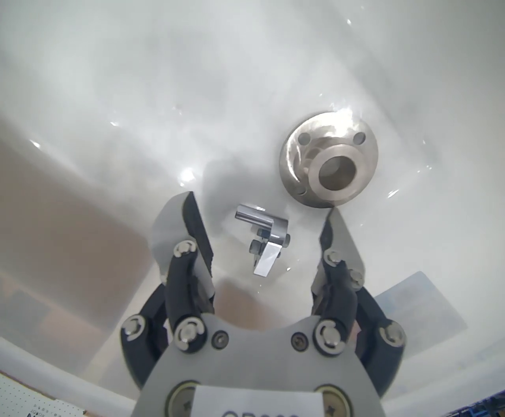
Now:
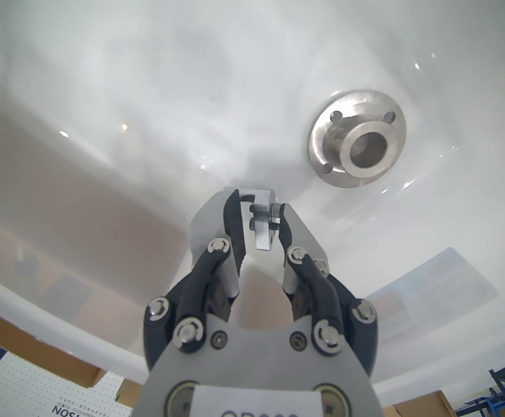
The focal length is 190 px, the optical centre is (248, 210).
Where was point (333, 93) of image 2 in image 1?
[307, 112]
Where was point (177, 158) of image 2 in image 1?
[146, 166]
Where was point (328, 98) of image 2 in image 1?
[301, 117]
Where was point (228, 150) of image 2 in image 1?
[199, 161]
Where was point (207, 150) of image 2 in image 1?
[177, 160]
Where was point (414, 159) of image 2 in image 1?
[385, 181]
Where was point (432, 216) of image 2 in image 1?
[403, 238]
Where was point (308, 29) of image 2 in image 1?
[282, 46]
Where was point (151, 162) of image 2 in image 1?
[118, 169]
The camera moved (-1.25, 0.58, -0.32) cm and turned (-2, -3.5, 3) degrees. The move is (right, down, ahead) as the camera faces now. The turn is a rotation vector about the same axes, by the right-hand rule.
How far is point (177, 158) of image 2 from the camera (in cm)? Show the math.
Match in image 1: (146, 166)
Lens distortion: small
With the camera's turn undone = (146, 166) rotated by (2, 3.5, -3) degrees = (157, 165)
Disparity in x = 157 − 177 = -20 px
Pixels from centre = 157 − 248 = -91 px
Depth = (focal length × move right − pixels from centre × move ahead) / disparity = (190 × (-1.25) − (-91) × (-0.32)) / (-20) = (-237.5 − 29.12) / (-20) = -266.62 / (-20) = 13.3 cm
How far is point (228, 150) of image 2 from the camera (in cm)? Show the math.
Match in image 1: (199, 161)
Lens distortion: small
With the camera's turn undone = (199, 161) rotated by (2, 3.5, -3) degrees = (208, 157)
Disparity in x = 208 − 228 = -20 px
Pixels from centre = 208 − 248 = -40 px
Depth = (focal length × move right − pixels from centre × move ahead) / disparity = (190 × (-1.25) − (-40) × (-0.32)) / (-20) = (-237.5 − 12.8) / (-20) = -250.3 / (-20) = 12.5 cm
